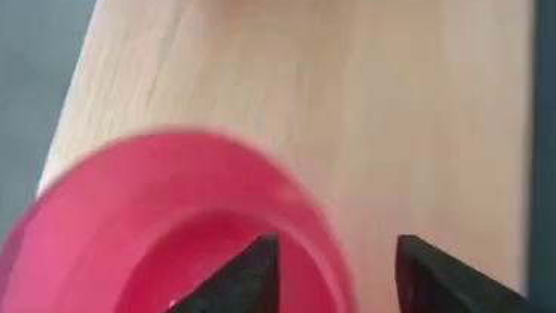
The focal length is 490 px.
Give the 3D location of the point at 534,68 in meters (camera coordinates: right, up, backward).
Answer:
(0.081, 0.028, -0.152)

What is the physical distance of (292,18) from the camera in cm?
19.4

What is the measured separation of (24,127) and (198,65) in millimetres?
1714

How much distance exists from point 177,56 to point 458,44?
4.52 inches

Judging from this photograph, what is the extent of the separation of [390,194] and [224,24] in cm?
10.3

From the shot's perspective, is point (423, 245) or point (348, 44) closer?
point (423, 245)

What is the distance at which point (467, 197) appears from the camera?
0.15 metres

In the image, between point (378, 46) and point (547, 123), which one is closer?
point (547, 123)

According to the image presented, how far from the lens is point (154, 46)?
22.0cm

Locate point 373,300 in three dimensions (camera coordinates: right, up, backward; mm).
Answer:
(29, -43, -146)

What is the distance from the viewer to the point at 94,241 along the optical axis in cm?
16.3

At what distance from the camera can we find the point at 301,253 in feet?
0.52

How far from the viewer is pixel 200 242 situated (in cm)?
16.7

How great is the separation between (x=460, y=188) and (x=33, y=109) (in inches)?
71.55

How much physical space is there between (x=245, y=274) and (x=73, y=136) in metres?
0.17

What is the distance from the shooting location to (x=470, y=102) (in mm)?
155

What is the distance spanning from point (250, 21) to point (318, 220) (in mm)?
91

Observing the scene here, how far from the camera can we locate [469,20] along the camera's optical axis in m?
0.16

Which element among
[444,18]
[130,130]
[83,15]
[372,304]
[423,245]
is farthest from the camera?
[83,15]

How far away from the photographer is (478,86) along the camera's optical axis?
0.16 m

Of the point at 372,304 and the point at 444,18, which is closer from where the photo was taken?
the point at 372,304

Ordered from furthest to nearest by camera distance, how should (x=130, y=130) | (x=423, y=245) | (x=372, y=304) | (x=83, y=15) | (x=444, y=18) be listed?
(x=83, y=15) → (x=130, y=130) → (x=444, y=18) → (x=372, y=304) → (x=423, y=245)

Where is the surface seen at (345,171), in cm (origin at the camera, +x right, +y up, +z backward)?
(2.3, -0.5, -16.4)
